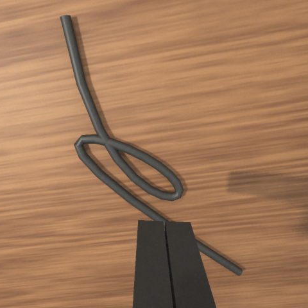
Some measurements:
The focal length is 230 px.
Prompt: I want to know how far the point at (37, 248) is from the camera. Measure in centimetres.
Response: Estimated at 20.4 cm.

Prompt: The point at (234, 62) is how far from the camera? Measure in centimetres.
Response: It's 16.1 cm away.

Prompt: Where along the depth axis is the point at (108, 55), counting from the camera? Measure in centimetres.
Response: I'd say 15.7 cm.

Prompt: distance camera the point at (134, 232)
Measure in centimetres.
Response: Depth: 20.0 cm.

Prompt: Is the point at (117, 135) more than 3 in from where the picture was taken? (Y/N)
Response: Y

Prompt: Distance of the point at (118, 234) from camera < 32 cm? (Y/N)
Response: Y

